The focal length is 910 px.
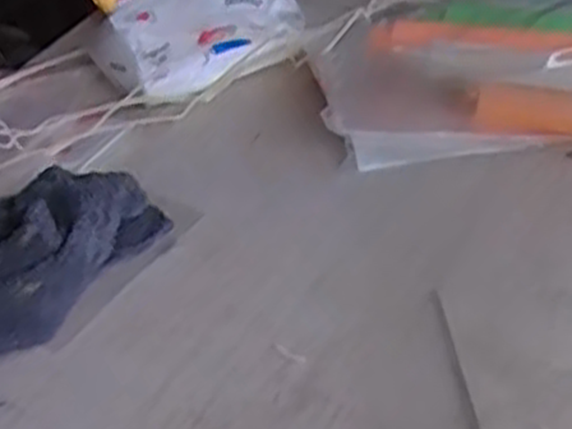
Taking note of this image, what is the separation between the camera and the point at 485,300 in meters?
0.456

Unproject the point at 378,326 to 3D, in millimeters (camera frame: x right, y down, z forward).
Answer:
(45, 55, 445)

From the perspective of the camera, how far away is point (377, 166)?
548 mm

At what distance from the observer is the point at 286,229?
0.512m

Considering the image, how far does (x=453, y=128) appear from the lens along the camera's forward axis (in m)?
0.558

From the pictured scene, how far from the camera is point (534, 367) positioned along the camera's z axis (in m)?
0.422

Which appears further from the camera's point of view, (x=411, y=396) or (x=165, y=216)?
(x=165, y=216)

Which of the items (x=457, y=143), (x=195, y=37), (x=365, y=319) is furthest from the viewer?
(x=195, y=37)

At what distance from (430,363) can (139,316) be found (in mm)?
146

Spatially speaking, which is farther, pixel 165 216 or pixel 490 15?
pixel 490 15

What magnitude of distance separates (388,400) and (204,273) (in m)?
0.125

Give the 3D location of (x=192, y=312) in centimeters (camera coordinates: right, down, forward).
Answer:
(-4.8, 4.9, 45.4)

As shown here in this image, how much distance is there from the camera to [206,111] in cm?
60.7

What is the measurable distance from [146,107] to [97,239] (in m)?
0.161

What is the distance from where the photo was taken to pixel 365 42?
576 millimetres

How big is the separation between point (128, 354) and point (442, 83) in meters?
0.252

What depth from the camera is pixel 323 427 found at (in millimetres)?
403

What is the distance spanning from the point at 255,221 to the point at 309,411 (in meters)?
0.142

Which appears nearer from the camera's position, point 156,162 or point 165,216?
point 165,216

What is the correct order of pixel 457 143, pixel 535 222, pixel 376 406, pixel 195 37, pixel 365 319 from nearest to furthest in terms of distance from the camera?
pixel 376 406 < pixel 365 319 < pixel 535 222 < pixel 457 143 < pixel 195 37

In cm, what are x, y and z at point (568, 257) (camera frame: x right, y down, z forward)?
(14.4, 2.2, 47.6)

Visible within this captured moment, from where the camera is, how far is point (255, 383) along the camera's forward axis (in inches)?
16.54

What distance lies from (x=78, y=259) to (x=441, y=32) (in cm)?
26.1
